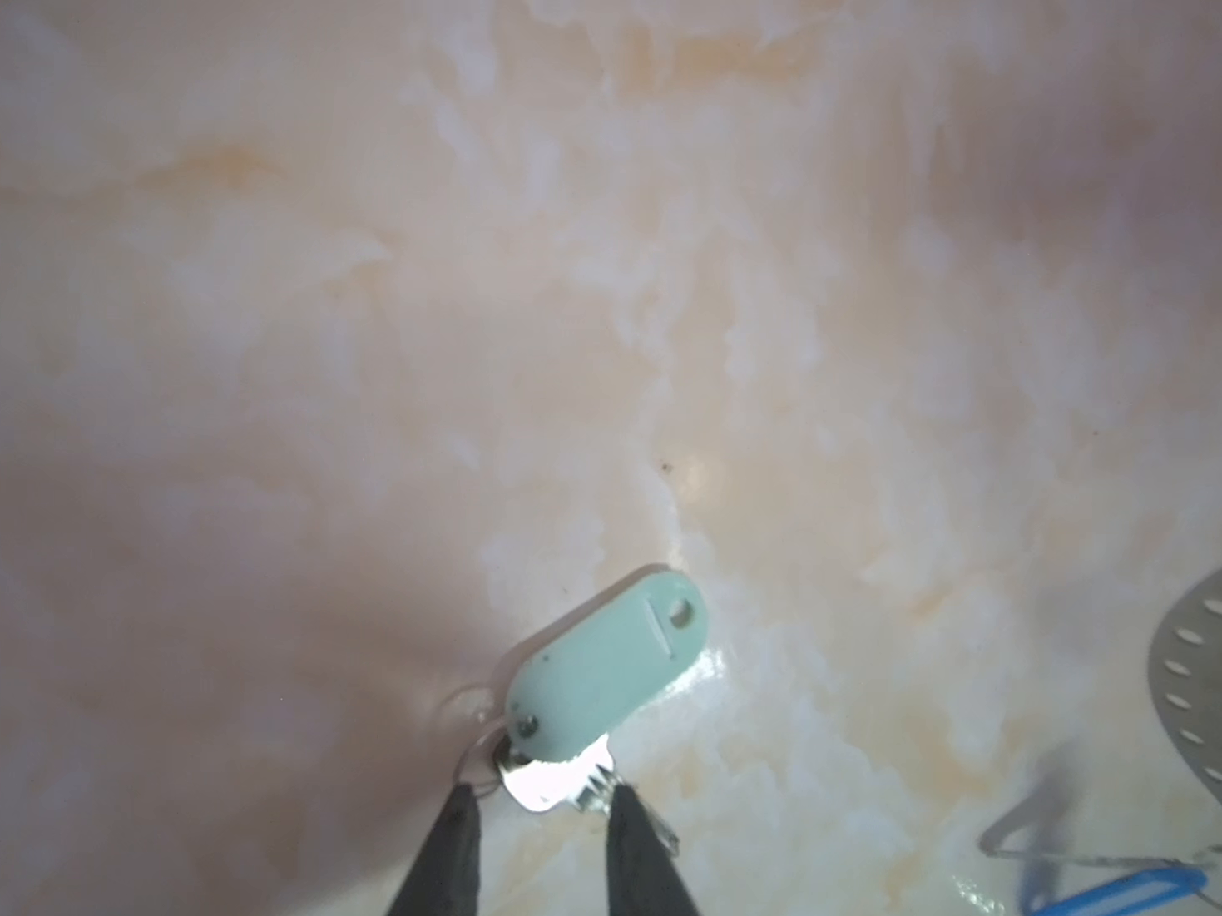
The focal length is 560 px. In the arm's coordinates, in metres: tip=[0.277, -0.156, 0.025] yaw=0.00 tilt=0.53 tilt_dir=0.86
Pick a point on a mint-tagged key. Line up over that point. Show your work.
Mint-tagged key: at (595, 677)
Going straight down, the gripper lands at: (511, 760)
Offset right in the image ≈ 0.018 m
Offset up in the image ≈ 0.014 m
Image right, in the arm's axes = (cos(yaw), sin(yaw)) = (cos(0.00), sin(0.00)) = (1.000, 0.000)
Image up, in the arm's axes = (-sin(yaw), cos(yaw)) = (0.000, 1.000)
Move = offset right × image right + offset up × image up = 0.018 × (1.000, 0.000) + 0.014 × (0.000, 1.000) = (0.018, 0.014) m
Target = tip + move = (0.277, -0.156) + (0.018, 0.014) = (0.295, -0.142) m
Distance to move = √(0.018² + 0.014²) = 0.023 m
Lined up before moving (within 0.02 m)? 0.023 ≥ 0.02, so no
